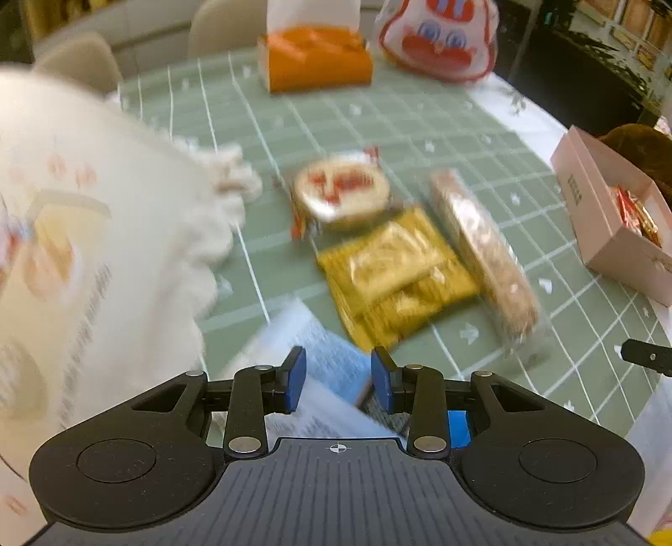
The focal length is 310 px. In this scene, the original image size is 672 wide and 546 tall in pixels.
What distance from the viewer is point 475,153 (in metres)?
0.32

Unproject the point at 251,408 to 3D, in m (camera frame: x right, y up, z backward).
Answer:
(-0.022, -0.034, -0.075)

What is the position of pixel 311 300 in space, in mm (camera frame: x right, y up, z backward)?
(-17, -16, -209)

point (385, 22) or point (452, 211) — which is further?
point (385, 22)

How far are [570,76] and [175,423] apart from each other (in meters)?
2.34

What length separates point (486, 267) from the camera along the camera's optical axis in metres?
0.20

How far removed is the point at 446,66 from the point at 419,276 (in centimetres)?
42.7

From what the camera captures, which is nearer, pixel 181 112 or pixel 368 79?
pixel 181 112

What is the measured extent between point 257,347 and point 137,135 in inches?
6.83

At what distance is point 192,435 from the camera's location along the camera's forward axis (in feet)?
0.20

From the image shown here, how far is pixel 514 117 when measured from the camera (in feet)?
1.32

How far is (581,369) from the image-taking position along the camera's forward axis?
192 millimetres

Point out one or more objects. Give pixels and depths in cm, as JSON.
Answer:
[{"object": "long wafer bar", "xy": [483, 252], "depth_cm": 20.6}, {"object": "blue-and-white packet", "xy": [332, 366], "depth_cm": 16.9}, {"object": "yellow packet", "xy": [397, 271], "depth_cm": 20.0}, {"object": "round wrapped biscuit", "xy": [340, 191], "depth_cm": 23.5}, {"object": "white bag", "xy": [84, 252], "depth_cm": 13.6}]

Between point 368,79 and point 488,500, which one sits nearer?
point 488,500

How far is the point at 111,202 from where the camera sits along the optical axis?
0.510 feet

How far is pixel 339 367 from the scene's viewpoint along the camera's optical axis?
16.9 centimetres

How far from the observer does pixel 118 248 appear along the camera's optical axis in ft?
0.52

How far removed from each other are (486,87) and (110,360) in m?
0.64
